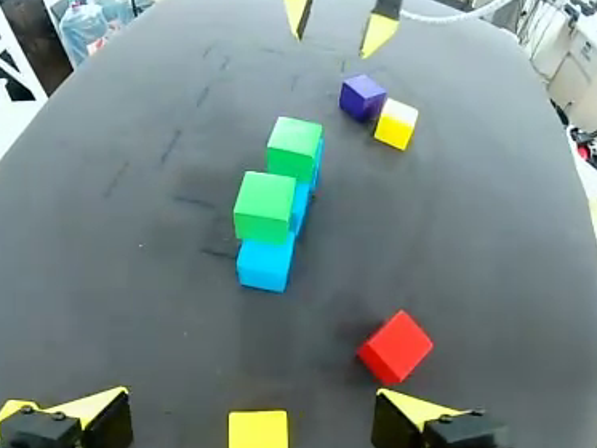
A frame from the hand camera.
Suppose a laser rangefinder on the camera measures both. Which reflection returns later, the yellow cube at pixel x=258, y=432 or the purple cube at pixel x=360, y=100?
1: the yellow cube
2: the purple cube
2

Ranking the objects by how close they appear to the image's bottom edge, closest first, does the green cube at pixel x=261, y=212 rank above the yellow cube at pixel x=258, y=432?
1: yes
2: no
2

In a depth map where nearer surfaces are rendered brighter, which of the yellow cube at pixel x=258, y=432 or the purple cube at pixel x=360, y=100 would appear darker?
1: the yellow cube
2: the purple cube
2

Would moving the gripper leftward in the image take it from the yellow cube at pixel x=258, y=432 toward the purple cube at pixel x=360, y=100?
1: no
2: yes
1

